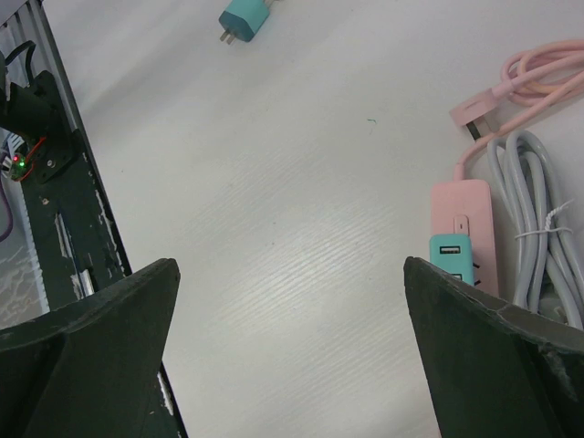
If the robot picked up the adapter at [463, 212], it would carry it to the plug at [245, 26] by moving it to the left in the frame.
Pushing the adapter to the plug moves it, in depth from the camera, farther
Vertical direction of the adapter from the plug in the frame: down
